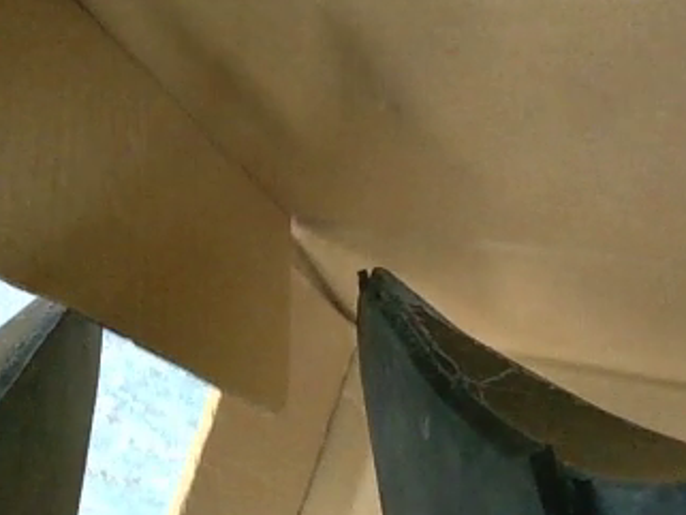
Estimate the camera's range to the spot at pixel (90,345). 13 cm
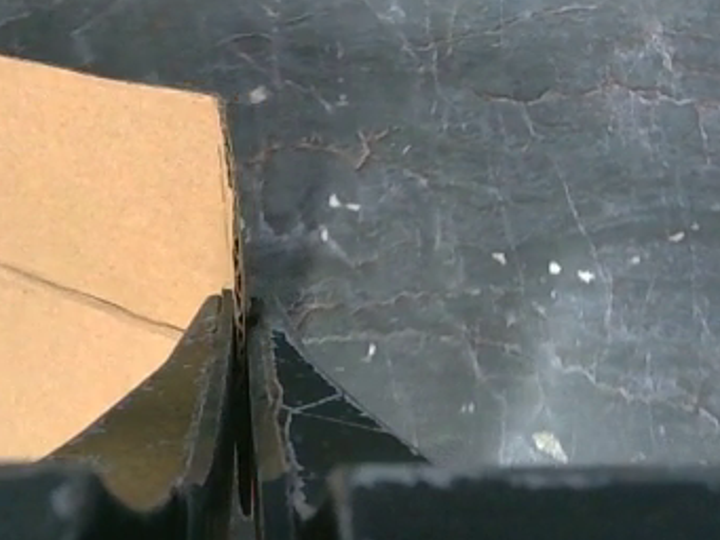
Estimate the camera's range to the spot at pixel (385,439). 9 cm
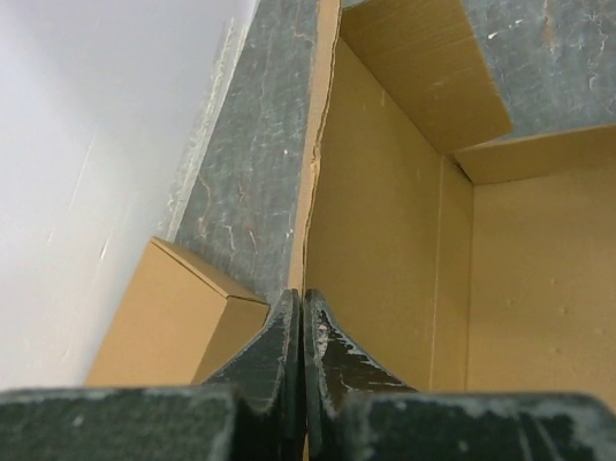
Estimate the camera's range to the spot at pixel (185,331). 49 cm
